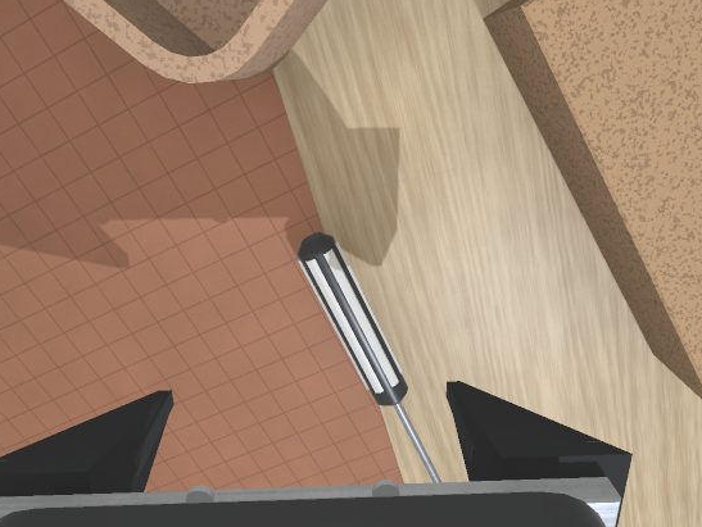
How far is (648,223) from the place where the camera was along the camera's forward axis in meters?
0.133

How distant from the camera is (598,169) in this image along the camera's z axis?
5.04 inches

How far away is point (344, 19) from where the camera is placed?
14.3 cm

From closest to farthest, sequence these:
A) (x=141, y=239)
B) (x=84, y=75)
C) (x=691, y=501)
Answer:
(x=84, y=75)
(x=141, y=239)
(x=691, y=501)

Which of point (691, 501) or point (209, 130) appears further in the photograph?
point (691, 501)

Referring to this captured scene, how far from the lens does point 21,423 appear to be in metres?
0.200

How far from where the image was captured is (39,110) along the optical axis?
15.3 cm

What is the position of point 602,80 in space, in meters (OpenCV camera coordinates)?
(0.062, -0.045, 0.119)

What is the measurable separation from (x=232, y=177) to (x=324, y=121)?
0.036m

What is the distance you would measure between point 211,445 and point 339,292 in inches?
3.81

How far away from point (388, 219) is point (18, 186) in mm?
127

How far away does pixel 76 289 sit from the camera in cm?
17.7

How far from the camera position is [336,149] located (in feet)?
0.518

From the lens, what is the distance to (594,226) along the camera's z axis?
0.161 m

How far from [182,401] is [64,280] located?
0.215 feet

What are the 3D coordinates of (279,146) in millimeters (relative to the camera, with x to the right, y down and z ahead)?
(-24, -39, 158)

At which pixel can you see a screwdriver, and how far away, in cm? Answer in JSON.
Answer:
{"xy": [357, 328], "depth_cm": 16.8}

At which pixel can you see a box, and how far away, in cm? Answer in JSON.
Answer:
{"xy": [655, 135], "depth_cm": 12.4}
